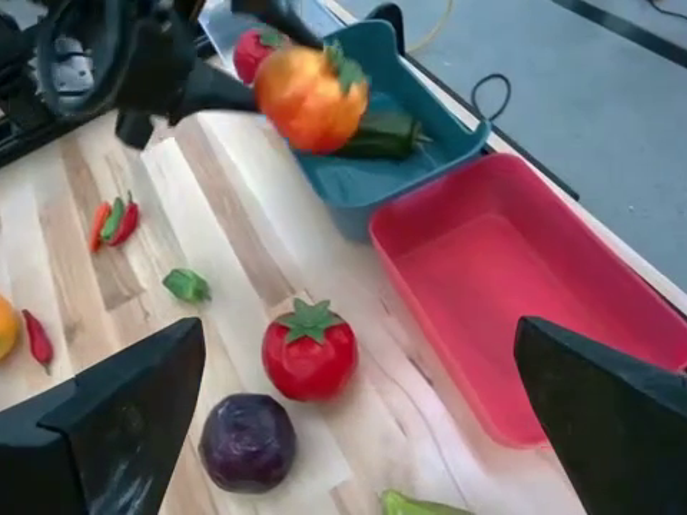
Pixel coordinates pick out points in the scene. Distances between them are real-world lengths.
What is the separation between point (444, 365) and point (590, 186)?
124.1cm

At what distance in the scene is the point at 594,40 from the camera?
1.685 metres

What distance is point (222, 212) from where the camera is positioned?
1.514 feet

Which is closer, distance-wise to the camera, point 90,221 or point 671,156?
point 90,221

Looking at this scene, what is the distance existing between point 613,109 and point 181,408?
5.704ft

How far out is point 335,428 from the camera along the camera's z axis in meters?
0.337

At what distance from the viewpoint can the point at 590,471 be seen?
0.084 m

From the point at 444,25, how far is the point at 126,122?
73.37 inches

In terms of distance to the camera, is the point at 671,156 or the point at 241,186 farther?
the point at 671,156

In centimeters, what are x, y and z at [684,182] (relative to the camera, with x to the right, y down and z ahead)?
(93.9, -20.7, 132.4)

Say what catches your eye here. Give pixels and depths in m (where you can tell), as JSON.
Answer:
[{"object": "red bin", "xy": [527, 292], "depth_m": 0.368}, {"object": "purple ball", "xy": [248, 439], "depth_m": 0.290}, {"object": "teal bin", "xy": [427, 165]}]

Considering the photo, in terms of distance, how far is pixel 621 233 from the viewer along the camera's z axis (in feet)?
4.177

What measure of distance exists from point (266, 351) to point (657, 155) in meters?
1.478

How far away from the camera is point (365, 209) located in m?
0.343

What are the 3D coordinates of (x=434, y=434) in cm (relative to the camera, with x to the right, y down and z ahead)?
(6.3, 12.3, 32.5)

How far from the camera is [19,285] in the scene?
17.92 inches

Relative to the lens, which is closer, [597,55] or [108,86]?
[108,86]

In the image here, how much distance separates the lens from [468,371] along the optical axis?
13.55 inches
